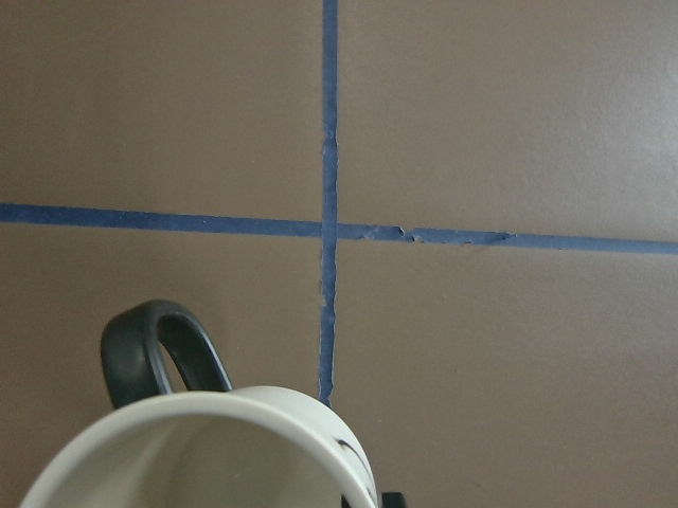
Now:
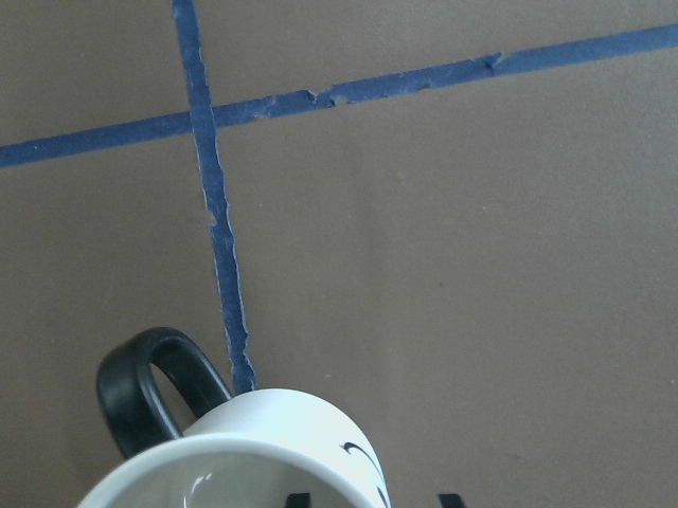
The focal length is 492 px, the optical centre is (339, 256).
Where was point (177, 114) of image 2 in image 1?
[312, 222]
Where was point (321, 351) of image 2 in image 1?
[378, 404]
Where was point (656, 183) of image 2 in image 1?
[576, 329]
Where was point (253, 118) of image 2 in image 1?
[363, 237]
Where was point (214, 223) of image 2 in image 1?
[324, 304]
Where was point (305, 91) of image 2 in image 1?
[398, 227]
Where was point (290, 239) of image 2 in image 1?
[372, 325]
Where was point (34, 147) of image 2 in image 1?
[203, 221]
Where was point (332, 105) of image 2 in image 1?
[412, 241]
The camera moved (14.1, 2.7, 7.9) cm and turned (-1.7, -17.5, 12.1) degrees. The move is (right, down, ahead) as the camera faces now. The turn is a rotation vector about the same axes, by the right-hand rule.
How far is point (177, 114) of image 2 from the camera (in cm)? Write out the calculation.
Match in image 1: (312, 222)
Lens distortion: small
With the camera's turn undone = (312, 222) rotated by (1.7, 17.5, -12.1) degrees = (455, 196)
Shift in x = 455 − 177 = 278 px
Pixels from centre = 455 − 339 = 116 px
Depth = (focal length × move right − pixels from centre × move ahead) ÷ shift = (492 × 14.1 − 116 × 7.9) ÷ 278 = (6937.2 − 916.4) ÷ 278 = 6020.8 ÷ 278 = 21.7 cm
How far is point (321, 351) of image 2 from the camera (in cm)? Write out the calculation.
Match in image 1: (378, 404)
Lens distortion: small
With the camera's turn undone = (378, 404) rotated by (1.7, 17.5, -12.1) degrees = (568, 371)
Shift in x = 568 − 321 = 247 px
Pixels from centre = 568 − 339 = 229 px
Depth = (focal length × move right − pixels from centre × move ahead) ÷ shift = (492 × 14.1 − 229 × 7.9) ÷ 247 = (6937.2 − 1809.1) ÷ 247 = 5128.1 ÷ 247 = 20.8 cm
